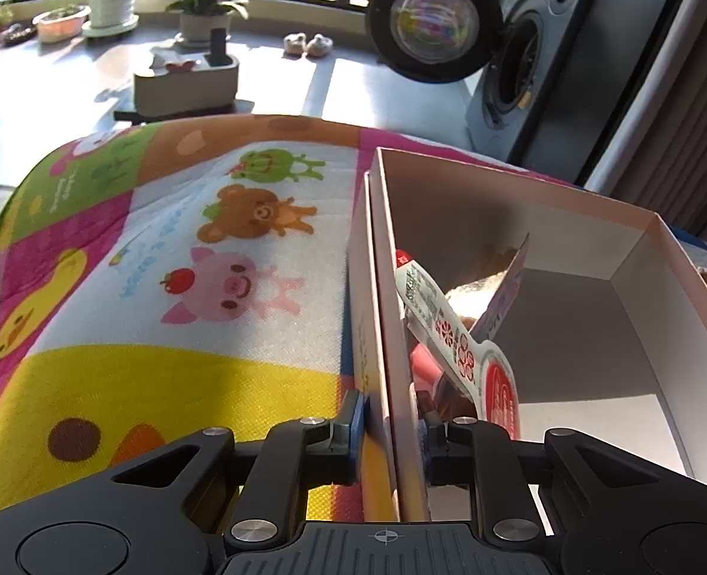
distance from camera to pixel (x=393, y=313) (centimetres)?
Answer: 13.8 centimetres.
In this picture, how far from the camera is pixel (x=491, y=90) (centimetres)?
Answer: 143.4 centimetres.
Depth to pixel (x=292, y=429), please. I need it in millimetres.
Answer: 95 millimetres.
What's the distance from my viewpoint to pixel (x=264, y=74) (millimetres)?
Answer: 1681 millimetres.
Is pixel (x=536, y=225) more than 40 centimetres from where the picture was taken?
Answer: No.
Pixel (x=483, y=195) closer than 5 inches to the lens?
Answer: No.
